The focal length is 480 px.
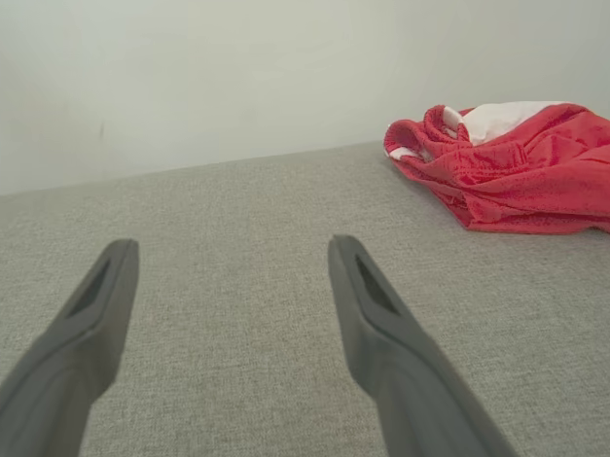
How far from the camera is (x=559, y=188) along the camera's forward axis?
272mm

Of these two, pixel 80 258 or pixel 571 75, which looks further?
pixel 571 75

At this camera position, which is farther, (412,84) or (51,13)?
(412,84)

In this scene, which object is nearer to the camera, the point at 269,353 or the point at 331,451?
the point at 331,451

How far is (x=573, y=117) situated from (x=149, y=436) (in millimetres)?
364

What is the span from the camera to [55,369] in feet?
0.23

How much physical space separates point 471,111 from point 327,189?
0.13m

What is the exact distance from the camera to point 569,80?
0.62 meters

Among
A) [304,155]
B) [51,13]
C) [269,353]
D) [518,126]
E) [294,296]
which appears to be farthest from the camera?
[51,13]

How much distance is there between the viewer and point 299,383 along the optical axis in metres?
0.20

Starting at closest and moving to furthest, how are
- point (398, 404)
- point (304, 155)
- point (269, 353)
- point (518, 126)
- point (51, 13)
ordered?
point (398, 404), point (269, 353), point (518, 126), point (304, 155), point (51, 13)

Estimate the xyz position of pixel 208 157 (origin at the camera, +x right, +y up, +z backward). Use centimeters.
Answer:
(-12.1, 9.0, -58.7)

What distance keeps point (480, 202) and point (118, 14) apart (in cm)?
43.0

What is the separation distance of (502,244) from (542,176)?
0.04 m

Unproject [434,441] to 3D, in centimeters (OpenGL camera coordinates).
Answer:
(1.8, -2.9, -6.6)

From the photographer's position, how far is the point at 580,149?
1.000 feet

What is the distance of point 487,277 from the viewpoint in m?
0.26

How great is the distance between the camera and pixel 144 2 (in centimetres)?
49.8

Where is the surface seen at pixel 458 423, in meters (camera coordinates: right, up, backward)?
(0.021, -0.027, -0.067)

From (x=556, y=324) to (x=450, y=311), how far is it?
46 millimetres

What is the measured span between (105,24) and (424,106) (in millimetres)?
385

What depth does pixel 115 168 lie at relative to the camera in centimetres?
57.3

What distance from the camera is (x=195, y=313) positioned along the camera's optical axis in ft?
0.78
